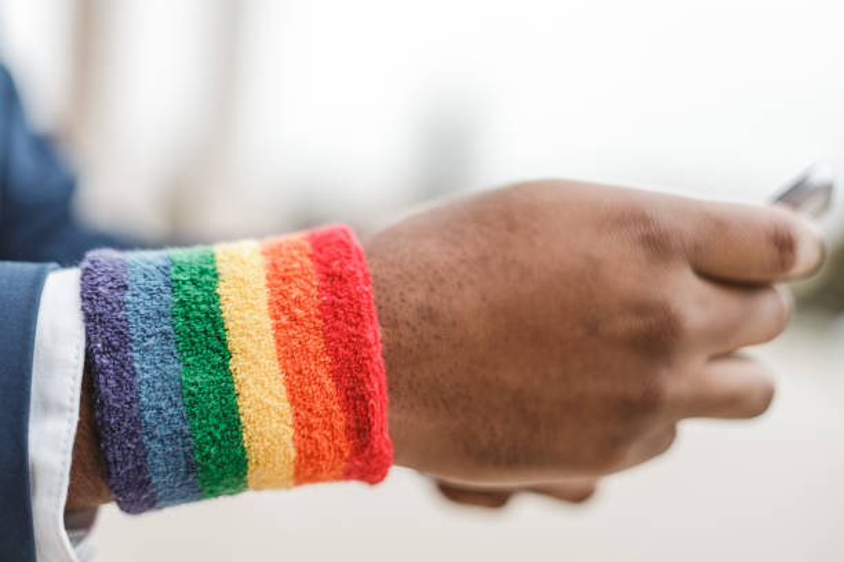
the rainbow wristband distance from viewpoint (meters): 0.24
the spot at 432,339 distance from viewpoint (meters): 0.26
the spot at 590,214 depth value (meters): 0.27
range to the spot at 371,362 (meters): 0.24
